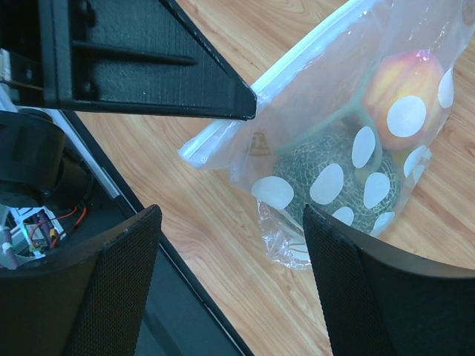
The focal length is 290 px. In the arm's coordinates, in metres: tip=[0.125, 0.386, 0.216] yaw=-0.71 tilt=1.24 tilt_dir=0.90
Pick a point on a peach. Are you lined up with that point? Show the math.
Peach: at (399, 99)
Where the gripper would land if it went straight down: (252, 257)
Error right in the image ≈ 0.119 m
Error up in the image ≈ 0.095 m
Image right, in the arm's axes = (cos(yaw), sin(yaw)) = (cos(-0.71), sin(-0.71)) = (0.758, -0.652)
Image up, in the arm's axes = (-sin(yaw), cos(yaw)) = (0.652, 0.758)
Move = error right × image right + error up × image up = 0.119 × (0.758, -0.652) + 0.095 × (0.652, 0.758) = (0.152, -0.006) m
Goal = tip + move = (0.125, 0.386) + (0.152, -0.006) = (0.277, 0.380) m
Distance to move = √(0.152² + (-0.006)²) = 0.152 m
Lined up (within 0.02 m)? 0.152 ≥ 0.02, so no
